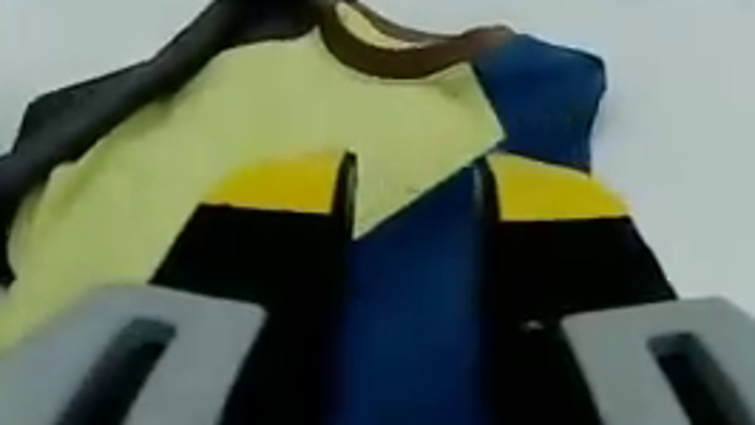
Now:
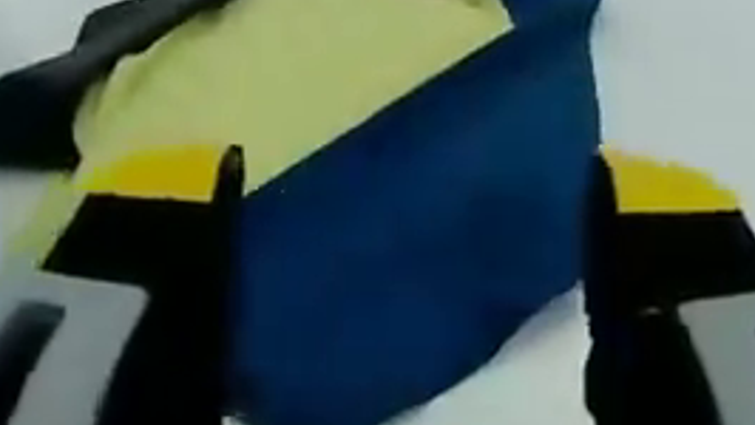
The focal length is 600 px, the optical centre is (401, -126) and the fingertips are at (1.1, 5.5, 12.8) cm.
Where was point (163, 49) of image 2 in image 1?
[104, 151]
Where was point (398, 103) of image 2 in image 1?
[373, 233]
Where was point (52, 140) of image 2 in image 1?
out of view
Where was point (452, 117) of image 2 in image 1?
[432, 249]
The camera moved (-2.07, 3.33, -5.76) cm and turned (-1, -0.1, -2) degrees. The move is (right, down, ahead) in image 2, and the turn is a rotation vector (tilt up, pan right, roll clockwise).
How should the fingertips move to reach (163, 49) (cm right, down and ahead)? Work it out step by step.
Match in image 1: (104, 151)
Lens distortion: too large to triangulate
Estimated depth: about 33.6 cm
Right of the camera: about -14.6 cm
Down from the camera: about 10.8 cm
From the fingertips = (right, down, depth) - fingertips = (-14.6, 10.8, 33.6) - (1.1, 5.5, 12.8) = (-15.7, 5.3, 20.8) cm
Would the fingertips close on that exact spot? no
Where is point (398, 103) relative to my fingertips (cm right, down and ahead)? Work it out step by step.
Match in image 1: (373, 233)
Lens distortion: too large to triangulate
Estimated depth: about 27.1 cm
Right of the camera: about -0.2 cm
Down from the camera: about 10.9 cm
From the fingertips = (right, down, depth) - fingertips = (-0.2, 10.9, 27.1) - (1.1, 5.5, 12.8) = (-1.3, 5.4, 14.3) cm
Would the fingertips close on that exact spot? no
